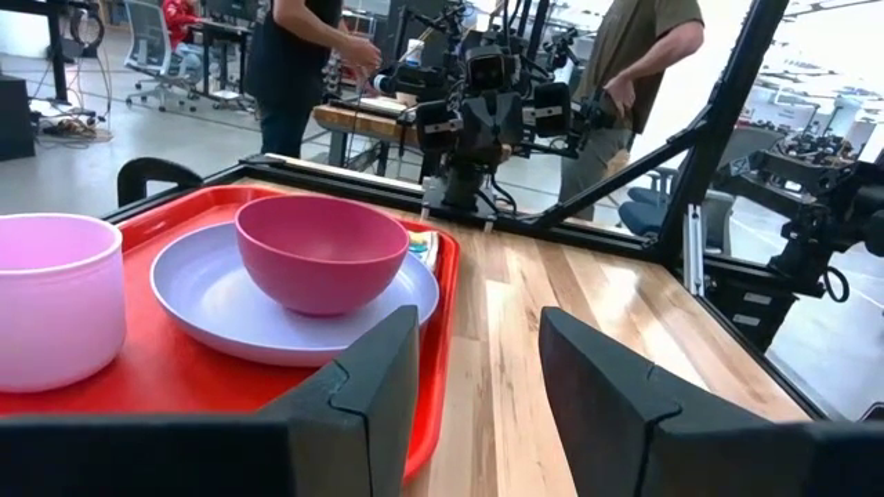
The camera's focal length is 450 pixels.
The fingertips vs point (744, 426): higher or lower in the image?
higher

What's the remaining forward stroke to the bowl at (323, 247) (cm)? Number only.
32.9

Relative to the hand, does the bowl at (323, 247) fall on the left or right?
left

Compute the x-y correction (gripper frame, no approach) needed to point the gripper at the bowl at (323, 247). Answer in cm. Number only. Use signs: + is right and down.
(-13.3, 9.4)

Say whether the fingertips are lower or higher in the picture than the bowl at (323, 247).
lower

